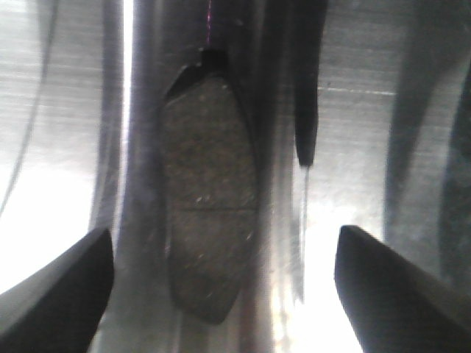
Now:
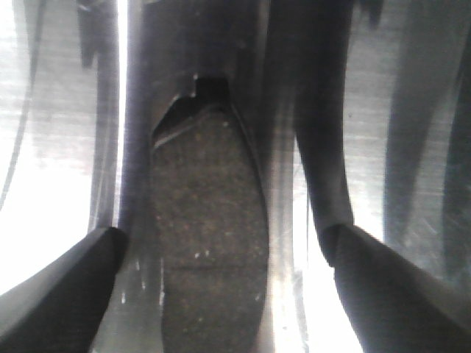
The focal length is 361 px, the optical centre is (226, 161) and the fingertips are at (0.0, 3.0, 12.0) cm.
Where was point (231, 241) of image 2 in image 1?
[227, 188]
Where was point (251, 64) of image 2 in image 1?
[248, 39]
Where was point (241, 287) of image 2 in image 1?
[235, 228]
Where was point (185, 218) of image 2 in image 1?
[190, 166]
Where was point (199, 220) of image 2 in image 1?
[202, 168]
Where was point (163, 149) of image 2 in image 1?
[173, 108]
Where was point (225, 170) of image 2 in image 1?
[223, 126]
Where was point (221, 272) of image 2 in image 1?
[218, 214]
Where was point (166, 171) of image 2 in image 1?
[175, 127]
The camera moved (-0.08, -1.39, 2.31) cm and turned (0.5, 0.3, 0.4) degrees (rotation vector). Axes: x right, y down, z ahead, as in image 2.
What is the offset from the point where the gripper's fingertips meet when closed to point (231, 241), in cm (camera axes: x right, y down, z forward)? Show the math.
In image 1: (227, 188)
Lens distortion: small
Without the rotation = (227, 188) rotated by (-0.5, -0.3, -0.4) degrees = (225, 191)
Disparity in y = 191 - 241 = -50 px
Pixels from centre = 191 - 161 = 30 px
Depth = (focal length * move down - pixels from centre * move ahead) / disparity = (361 * (-1.39) - 30 * 2.31) / (-50) = (-501.79 - 69.3) / (-50) = -571.09 / (-50) = 11.4 cm
Right of the camera = (x - centre x) * depth / focal length = (231 - 226) * 11.4 / 361 = 0.2 cm
Down from the camera = (y - centre y) * depth / focal length = (241 - 161) * 11.4 / 361 = 2.5 cm
Offset = (right, down, depth) - fingertips = (0.2, 2.5, 11.4) - (0.0, 3.0, 12.0) = (0.2, -0.5, -0.6) cm
Between the fingers? yes
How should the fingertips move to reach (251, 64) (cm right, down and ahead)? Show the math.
In image 1: (248, 39)
Lens distortion: small
Without the rotation = (248, 39) rotated by (-0.5, -0.3, -0.4) degrees = (245, 42)
Disparity in y = 42 - 64 = -22 px
Pixels from centre = 42 - 161 = -119 px
Depth = (focal length * move down - pixels from centre * move ahead) / disparity = (361 * (-1.39) - (-119) * 2.31) / (-22) = (-501.79 - (-274.89)) / (-22) = -226.9 / (-22) = 10.3 cm
Right of the camera = (x - centre x) * depth / focal length = (251 - 226) * 10.3 / 361 = 0.7 cm
Down from the camera = (y - centre y) * depth / focal length = (64 - 161) * 10.3 / 361 = -2.8 cm
Offset = (right, down, depth) - fingertips = (0.7, -2.8, 10.3) - (0.0, 3.0, 12.0) = (0.7, -5.8, -1.7) cm
Between the fingers? no
